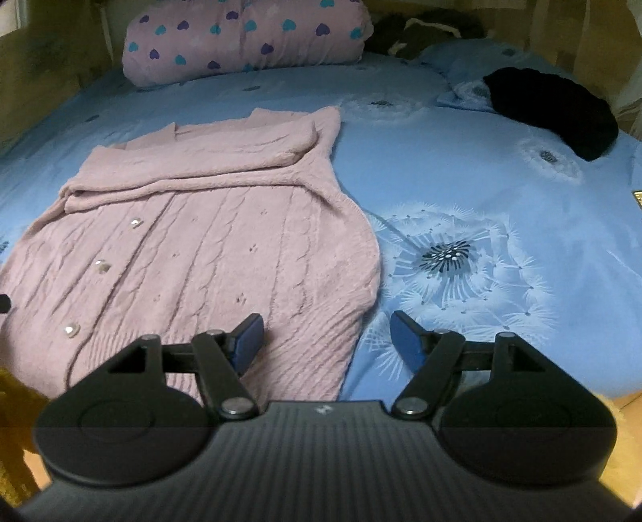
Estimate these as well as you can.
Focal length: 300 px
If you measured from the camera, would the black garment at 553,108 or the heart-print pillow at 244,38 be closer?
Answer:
black garment
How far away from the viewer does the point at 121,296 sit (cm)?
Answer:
18.5
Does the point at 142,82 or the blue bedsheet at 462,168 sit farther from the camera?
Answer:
point at 142,82
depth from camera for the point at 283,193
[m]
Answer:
0.287
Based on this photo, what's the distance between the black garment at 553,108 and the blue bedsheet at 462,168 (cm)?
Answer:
34.7
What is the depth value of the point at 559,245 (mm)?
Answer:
218
